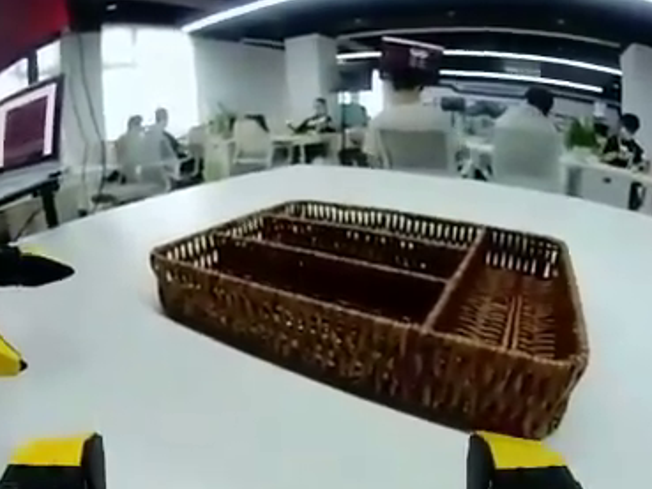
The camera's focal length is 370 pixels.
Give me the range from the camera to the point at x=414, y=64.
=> about 272.3 cm
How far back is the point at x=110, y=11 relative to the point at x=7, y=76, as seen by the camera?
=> about 96.0 cm
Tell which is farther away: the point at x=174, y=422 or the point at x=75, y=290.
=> the point at x=75, y=290
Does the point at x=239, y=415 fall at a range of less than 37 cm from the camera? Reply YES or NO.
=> YES
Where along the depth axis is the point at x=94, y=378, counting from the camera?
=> about 21.5 cm
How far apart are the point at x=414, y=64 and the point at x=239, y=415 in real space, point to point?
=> about 306.6 cm
